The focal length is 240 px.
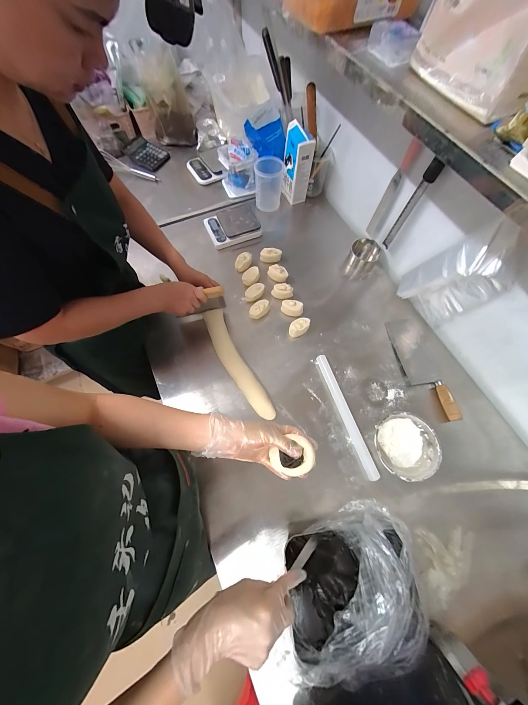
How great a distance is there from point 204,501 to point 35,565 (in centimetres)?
45.1

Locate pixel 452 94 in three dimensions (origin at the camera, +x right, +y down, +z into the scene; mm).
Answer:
(270, -369, 348)

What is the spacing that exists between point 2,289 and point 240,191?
82.5 cm

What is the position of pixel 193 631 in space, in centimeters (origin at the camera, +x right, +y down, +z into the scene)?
(-8.9, 35.3, 30.8)

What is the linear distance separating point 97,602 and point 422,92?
2.558ft

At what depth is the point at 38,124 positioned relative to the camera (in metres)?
0.36

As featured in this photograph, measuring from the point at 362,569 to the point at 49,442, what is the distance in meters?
0.54

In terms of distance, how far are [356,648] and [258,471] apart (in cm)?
32.8

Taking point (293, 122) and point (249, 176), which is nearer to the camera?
point (293, 122)

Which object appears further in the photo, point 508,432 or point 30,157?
point 508,432

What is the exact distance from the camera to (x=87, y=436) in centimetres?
27.4

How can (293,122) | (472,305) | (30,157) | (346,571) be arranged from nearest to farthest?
(30,157) → (346,571) → (472,305) → (293,122)

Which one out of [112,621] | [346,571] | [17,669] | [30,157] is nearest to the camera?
[17,669]

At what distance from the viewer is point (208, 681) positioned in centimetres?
122.8

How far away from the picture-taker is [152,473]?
413 mm

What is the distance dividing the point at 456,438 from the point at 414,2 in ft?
3.17

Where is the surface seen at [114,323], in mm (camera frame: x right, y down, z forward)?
(-319, -61, 521)

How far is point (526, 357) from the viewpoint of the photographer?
60.6 centimetres

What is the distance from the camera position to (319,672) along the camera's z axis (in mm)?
412

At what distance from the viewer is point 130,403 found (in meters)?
0.38

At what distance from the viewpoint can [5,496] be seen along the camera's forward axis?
0.605 feet

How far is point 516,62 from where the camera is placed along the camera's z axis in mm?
289

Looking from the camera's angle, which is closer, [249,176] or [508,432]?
[508,432]
